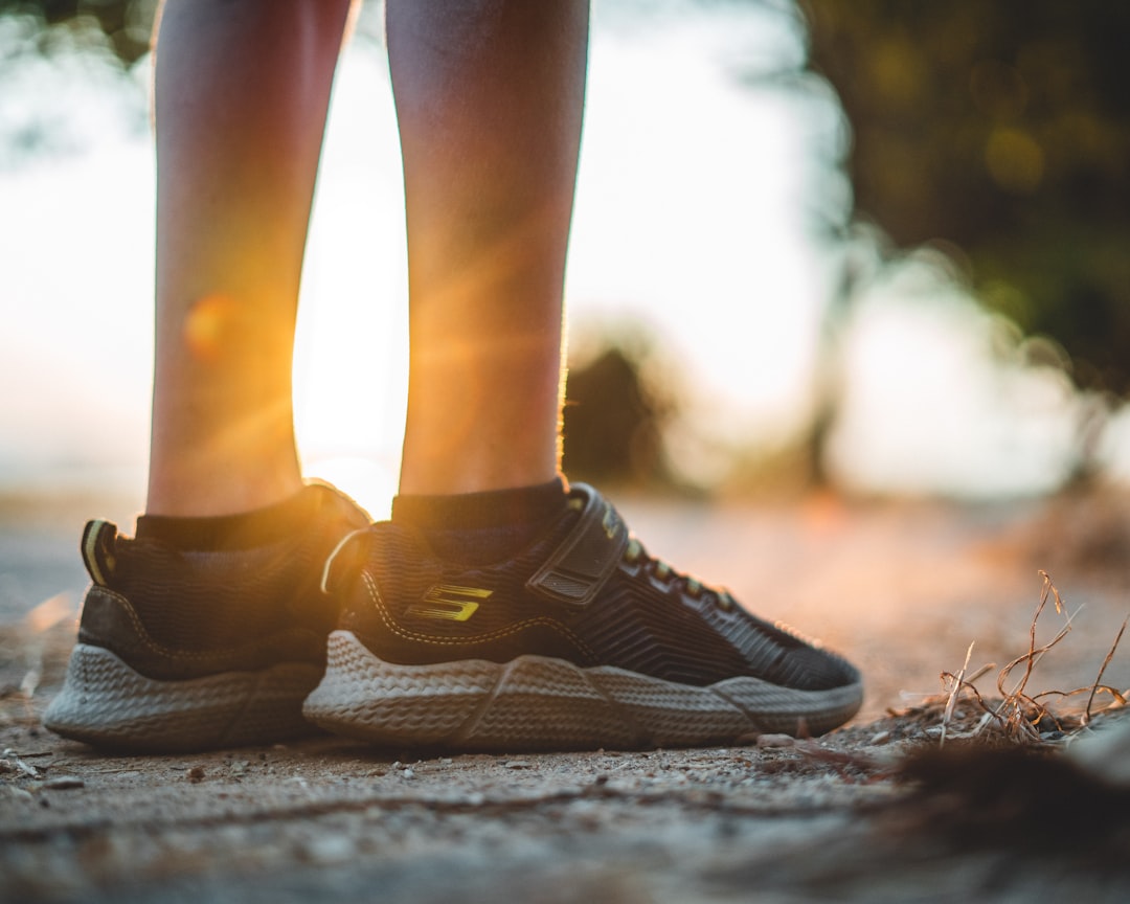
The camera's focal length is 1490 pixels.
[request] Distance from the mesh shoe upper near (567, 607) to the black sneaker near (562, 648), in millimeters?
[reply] Roughly 20 mm.
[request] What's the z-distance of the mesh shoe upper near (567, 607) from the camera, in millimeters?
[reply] Somewhere near 719 mm.
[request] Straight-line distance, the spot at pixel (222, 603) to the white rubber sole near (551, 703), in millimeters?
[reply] About 173 mm, straight-line.
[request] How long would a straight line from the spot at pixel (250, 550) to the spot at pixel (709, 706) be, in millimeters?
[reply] Around 243 mm.
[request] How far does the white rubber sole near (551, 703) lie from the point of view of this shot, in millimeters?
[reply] I'd say 707 mm.
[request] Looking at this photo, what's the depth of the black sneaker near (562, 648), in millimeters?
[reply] Maybe 718 mm.
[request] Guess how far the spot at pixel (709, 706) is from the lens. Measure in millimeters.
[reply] Roughly 732 mm.
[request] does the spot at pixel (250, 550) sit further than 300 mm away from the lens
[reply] Yes.
